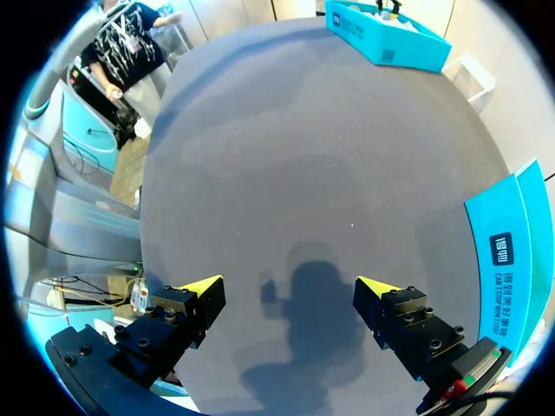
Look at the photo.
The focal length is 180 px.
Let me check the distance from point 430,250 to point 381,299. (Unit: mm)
231

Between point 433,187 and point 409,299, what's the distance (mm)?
277

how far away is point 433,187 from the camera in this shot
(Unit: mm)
244

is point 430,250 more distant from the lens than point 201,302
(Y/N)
Y

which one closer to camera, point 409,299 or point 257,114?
point 409,299

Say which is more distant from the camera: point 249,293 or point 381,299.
point 249,293

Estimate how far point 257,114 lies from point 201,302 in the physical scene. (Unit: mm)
341

